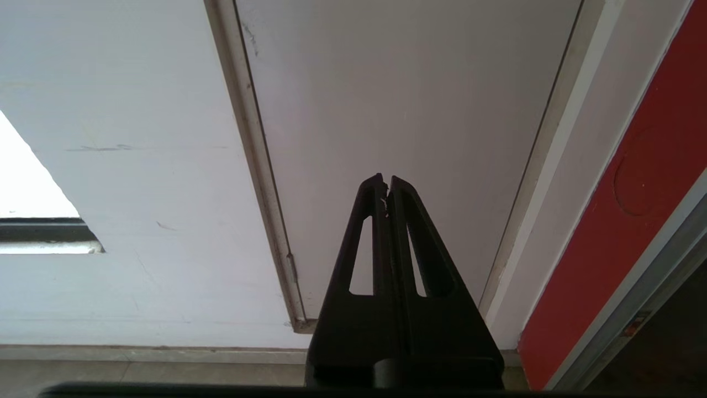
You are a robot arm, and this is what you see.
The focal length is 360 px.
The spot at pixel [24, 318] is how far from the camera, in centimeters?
127.5 cm

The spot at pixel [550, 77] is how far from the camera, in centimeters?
64.2 cm

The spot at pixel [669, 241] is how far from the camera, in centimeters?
55.7 cm

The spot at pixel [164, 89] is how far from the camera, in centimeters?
66.6 cm

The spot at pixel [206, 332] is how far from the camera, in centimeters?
133.1 cm

